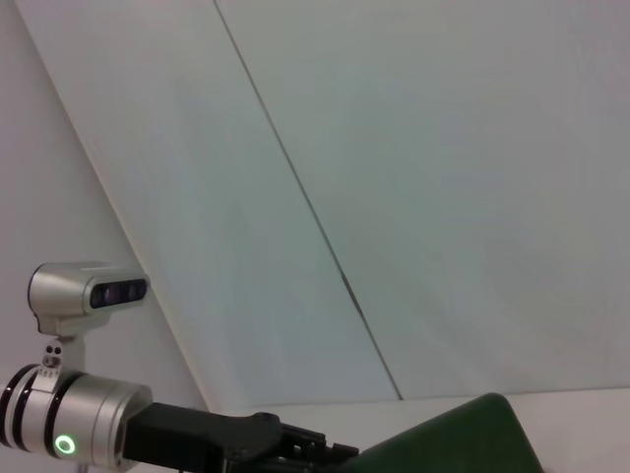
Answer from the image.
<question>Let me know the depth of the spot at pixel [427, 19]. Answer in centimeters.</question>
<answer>48.9 centimeters</answer>
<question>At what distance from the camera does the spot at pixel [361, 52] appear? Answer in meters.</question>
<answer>0.538 meters</answer>
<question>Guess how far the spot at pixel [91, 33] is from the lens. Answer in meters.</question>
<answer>0.779 meters</answer>
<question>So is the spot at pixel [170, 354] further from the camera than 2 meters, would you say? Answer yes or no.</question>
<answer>no</answer>
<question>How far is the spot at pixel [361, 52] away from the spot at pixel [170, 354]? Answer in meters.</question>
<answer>0.563 meters</answer>
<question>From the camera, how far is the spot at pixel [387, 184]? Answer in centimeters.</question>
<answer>57.1 centimeters</answer>
